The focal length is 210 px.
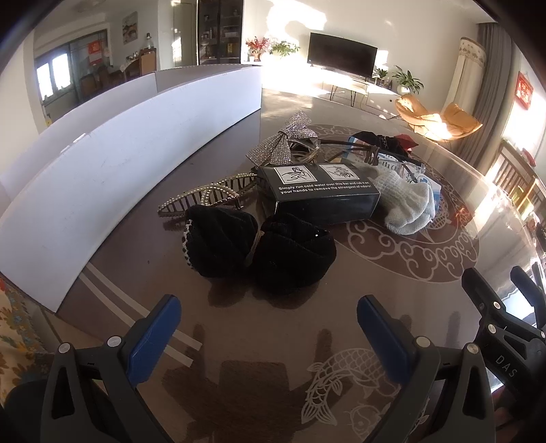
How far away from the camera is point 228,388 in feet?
0.350

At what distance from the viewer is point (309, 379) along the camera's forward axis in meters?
0.112

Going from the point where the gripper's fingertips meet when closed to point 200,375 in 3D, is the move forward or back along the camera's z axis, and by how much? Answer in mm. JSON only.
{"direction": "back", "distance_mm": 20}

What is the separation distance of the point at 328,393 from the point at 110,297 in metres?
0.182

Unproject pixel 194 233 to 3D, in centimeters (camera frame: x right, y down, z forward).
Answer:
(-4.1, -0.1, 11.4)

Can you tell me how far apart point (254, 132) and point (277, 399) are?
34.1 cm

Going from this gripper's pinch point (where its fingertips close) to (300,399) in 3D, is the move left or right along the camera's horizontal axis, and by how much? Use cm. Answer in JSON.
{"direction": "right", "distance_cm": 2.2}

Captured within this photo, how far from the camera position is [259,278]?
14.1cm

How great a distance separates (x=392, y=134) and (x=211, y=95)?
39.6 cm

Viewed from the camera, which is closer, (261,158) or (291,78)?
(261,158)

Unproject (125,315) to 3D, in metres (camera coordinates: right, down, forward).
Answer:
(-0.110, 0.062, 0.128)

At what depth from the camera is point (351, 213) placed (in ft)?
0.596

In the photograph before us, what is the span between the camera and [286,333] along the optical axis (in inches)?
5.19

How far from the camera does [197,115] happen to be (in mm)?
233

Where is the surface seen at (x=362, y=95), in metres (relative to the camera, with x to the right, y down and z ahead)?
(1.229, -1.809, 2.046)

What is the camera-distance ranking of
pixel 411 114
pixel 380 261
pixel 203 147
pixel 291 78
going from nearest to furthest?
1. pixel 380 261
2. pixel 203 147
3. pixel 411 114
4. pixel 291 78

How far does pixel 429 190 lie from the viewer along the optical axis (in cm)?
16.9

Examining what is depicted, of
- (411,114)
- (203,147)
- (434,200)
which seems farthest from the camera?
(411,114)

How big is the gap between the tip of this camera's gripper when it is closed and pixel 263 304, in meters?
0.019

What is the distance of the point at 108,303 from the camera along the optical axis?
132 mm

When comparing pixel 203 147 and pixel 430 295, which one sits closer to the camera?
pixel 430 295

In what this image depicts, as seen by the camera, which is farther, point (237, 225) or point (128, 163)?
point (128, 163)

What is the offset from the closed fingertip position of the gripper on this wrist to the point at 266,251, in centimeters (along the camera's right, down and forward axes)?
(0.0, -2.5, 0.1)

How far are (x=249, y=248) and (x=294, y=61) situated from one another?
123.54 inches

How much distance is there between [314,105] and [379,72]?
2.683 meters

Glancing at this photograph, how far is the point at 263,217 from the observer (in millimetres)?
192

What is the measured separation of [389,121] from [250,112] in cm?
39.5
